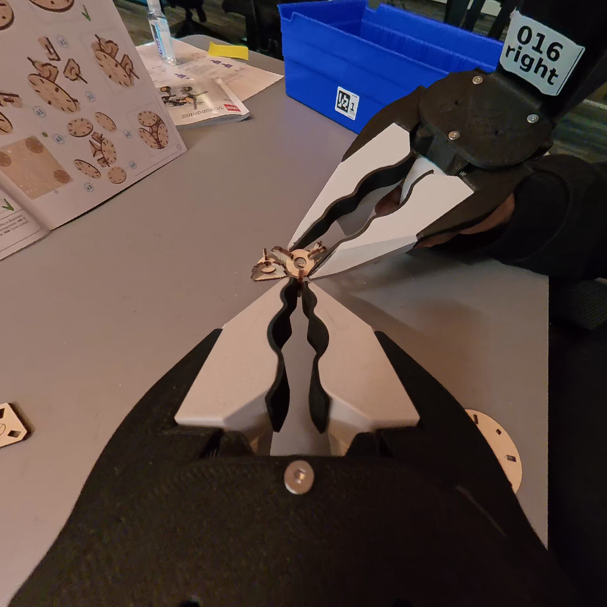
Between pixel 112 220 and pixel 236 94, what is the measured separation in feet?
1.074

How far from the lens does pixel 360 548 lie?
4.1cm

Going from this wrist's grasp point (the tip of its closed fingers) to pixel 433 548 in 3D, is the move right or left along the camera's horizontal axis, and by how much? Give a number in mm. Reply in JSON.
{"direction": "right", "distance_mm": 21}

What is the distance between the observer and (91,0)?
224 mm

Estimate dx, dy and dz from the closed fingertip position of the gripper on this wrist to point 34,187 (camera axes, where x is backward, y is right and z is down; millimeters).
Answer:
(-68, -233, -86)

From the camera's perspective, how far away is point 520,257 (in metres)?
0.246

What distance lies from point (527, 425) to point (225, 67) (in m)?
0.685

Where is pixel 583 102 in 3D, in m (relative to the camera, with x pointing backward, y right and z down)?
(-2.835, 3.116, -2.240)

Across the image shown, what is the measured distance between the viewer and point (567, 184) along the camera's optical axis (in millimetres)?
207

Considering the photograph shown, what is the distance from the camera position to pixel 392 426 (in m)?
0.064

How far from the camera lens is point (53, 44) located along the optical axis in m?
0.212

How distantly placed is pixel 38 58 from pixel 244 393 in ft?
1.076

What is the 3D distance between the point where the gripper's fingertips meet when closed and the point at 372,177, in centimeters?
7.4

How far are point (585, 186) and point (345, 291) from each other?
0.211m

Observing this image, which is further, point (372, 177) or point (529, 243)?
point (529, 243)

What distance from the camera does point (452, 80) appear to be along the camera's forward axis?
0.154 meters

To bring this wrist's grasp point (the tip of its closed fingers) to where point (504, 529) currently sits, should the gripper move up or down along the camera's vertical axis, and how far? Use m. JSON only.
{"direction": "down", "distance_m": 0.056}

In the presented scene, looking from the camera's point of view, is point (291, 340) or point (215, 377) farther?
point (291, 340)

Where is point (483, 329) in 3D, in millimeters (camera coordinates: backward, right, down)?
(-227, 161, 23)

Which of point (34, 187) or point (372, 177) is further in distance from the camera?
point (34, 187)

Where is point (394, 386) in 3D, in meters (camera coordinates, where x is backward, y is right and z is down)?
(-0.073, 0.026, 0.024)

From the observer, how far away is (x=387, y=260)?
26.1cm

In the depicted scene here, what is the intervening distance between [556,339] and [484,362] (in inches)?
4.28

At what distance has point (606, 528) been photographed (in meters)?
0.145

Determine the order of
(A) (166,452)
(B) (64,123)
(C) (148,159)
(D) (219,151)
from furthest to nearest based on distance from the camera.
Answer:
(D) (219,151) > (C) (148,159) > (B) (64,123) > (A) (166,452)

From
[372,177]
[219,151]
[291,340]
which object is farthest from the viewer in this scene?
[219,151]

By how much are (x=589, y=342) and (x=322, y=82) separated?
1.488ft
